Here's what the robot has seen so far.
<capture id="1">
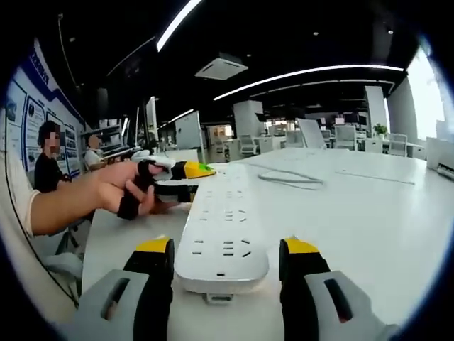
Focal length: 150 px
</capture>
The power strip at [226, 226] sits 5 inches from the camera.
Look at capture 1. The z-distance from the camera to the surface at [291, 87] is 173 inches.
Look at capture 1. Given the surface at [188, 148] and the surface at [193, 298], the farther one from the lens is the surface at [188, 148].
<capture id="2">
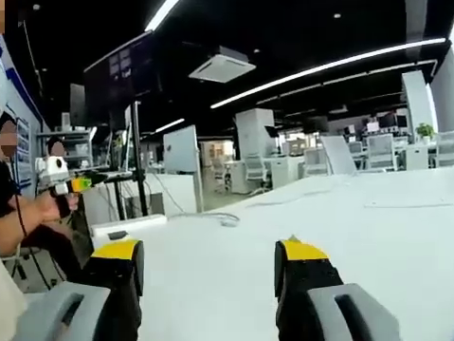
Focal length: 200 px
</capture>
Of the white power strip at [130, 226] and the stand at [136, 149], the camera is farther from the stand.
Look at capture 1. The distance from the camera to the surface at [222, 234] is 4 inches.
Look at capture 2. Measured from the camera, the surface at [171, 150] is 117 inches away.
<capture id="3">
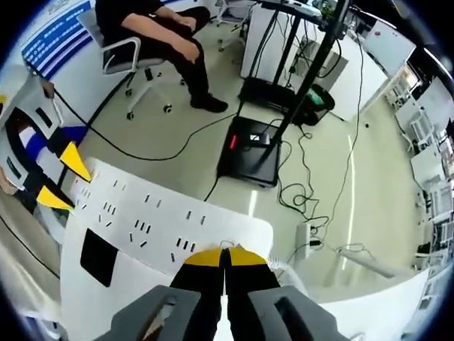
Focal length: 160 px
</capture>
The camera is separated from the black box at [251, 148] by 38 inches.
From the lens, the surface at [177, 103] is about 46 inches away.
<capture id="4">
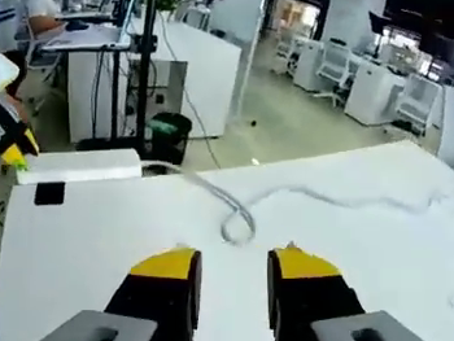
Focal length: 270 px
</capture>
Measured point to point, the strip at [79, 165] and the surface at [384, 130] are 148 inches apart.
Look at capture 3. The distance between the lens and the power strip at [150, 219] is 5 inches.
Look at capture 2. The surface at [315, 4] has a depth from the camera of 73 inches.
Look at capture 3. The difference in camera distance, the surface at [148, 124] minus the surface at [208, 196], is 6 inches.
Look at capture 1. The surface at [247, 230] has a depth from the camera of 4 inches.
